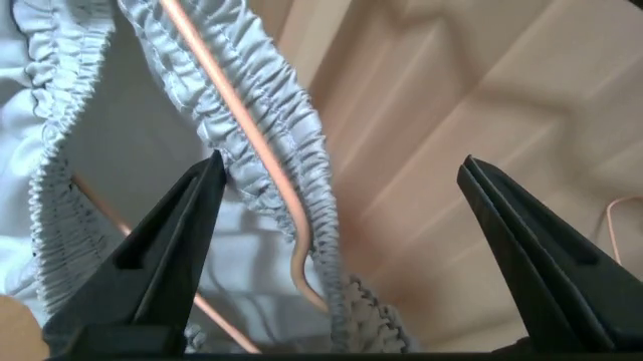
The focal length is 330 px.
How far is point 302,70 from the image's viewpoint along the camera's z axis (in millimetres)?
660

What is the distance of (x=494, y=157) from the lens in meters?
0.523

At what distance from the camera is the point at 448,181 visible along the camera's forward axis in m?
0.591
